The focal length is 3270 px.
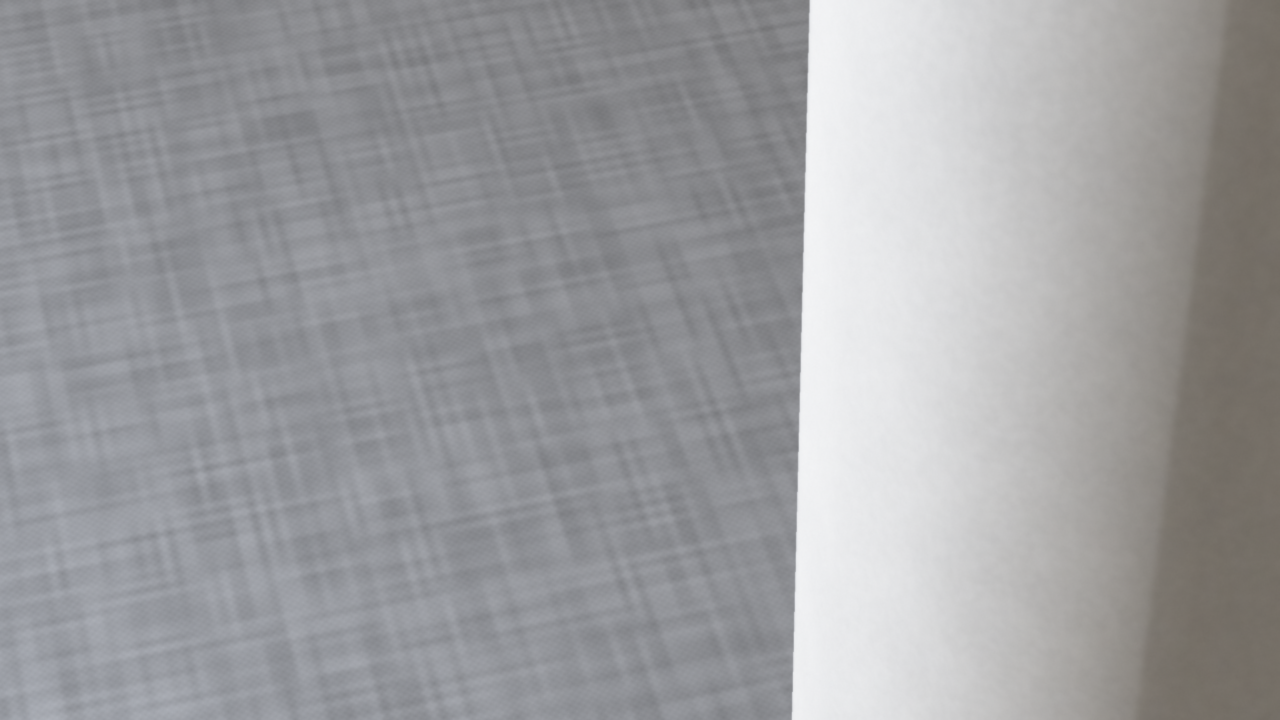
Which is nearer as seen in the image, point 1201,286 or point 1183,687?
point 1201,286

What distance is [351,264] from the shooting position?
1141 mm

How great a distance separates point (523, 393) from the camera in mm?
1097

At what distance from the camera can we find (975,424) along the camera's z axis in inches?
10.34

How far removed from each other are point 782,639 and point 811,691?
2.328 feet

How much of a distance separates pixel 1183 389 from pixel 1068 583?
1.01 inches

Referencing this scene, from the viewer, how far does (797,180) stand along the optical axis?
3.842ft

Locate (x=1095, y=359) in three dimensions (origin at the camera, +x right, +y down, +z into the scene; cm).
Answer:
(3.5, 0.0, 25.2)

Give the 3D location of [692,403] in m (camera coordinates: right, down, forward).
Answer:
(0.018, 0.015, 1.094)

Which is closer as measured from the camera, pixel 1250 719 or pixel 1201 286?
pixel 1201 286

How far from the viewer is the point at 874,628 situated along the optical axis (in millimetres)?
291

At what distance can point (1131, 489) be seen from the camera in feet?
0.848

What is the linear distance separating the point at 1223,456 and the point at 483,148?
3.078 feet

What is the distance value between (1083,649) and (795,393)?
2.705ft

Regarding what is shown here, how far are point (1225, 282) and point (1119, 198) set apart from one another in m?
0.010

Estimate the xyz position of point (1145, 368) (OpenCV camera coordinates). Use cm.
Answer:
(3.9, 0.1, 25.0)

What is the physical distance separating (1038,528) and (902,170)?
1.28 inches

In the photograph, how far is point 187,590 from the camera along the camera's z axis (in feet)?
3.400

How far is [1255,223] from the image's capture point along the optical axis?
9.40 inches

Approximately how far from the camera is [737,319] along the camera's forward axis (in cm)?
112.2
